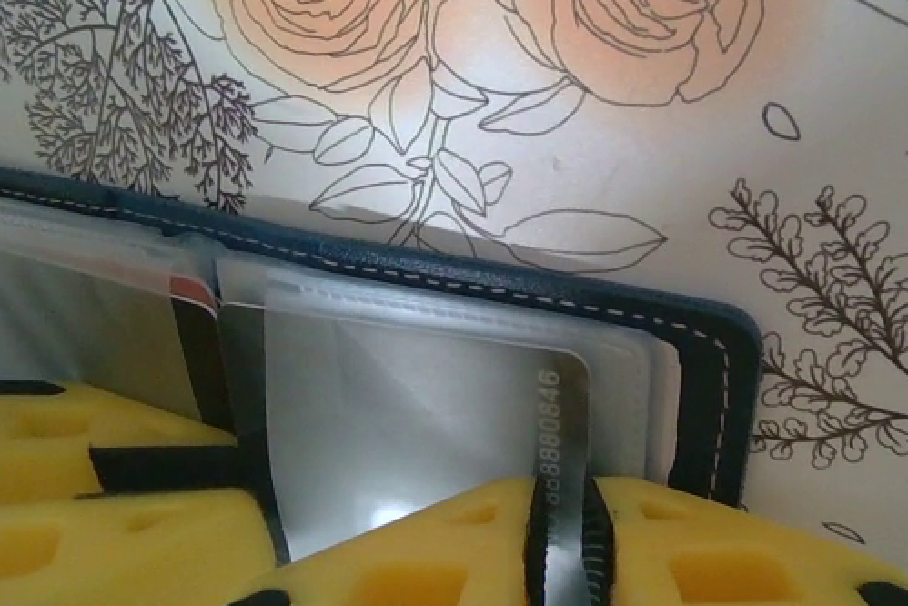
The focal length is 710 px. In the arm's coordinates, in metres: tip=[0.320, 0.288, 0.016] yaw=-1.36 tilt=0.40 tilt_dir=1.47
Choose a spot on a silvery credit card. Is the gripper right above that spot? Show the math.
Silvery credit card: at (430, 419)
Spot straight below the gripper: (573, 502)
Offset right in the picture ≈ -0.020 m
Offset up in the picture ≈ 0.009 m
Picture right, in the arm's axes = (cos(yaw), sin(yaw)) = (cos(-1.36), sin(-1.36)) = (0.209, -0.978)
Picture up, in the arm's axes = (-sin(yaw), cos(yaw)) = (0.978, 0.209)
Move = offset right · picture right + offset up · picture up = -0.020 · (0.209, -0.978) + 0.009 · (0.978, 0.209) = (0.005, 0.021) m
Goal = tip + move = (0.320, 0.288) + (0.005, 0.021) = (0.325, 0.309) m
Distance to move = √(0.005² + 0.021²) = 0.022 m
Lined up (within 0.02 m)? 0.022 ≥ 0.02, so no
